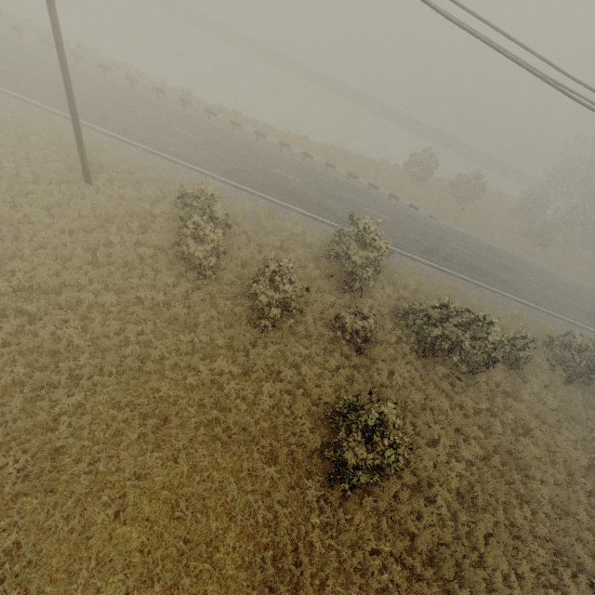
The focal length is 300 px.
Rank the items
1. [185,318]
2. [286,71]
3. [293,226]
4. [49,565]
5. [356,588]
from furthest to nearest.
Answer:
[286,71] > [293,226] > [185,318] > [356,588] > [49,565]

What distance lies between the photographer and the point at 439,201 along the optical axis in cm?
2852

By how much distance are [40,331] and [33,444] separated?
3.49 m

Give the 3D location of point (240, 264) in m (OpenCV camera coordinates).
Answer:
(-2.88, -1.66, 15.00)

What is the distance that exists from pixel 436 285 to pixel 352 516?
14731 millimetres

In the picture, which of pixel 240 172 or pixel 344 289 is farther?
pixel 240 172

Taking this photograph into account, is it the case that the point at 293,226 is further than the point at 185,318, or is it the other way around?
the point at 293,226

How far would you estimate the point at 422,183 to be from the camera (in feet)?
99.9

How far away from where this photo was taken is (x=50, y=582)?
6.63m

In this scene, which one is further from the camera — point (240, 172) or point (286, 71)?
point (286, 71)

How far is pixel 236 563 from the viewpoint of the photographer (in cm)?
786

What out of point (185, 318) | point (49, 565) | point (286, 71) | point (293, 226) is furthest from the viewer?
point (286, 71)

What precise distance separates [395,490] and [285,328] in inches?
285

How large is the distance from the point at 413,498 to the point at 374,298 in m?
9.39

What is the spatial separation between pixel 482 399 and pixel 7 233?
70.9 feet

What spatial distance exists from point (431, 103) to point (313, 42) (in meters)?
32.6

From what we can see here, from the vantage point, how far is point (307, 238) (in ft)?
56.3

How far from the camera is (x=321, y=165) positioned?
25.7m

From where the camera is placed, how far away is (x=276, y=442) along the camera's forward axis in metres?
9.66

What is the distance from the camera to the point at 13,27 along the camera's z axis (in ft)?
68.6

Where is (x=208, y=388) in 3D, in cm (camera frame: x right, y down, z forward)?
(-315, 321, 1054)

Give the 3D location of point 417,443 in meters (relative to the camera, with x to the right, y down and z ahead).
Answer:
(4.82, 5.86, 11.90)
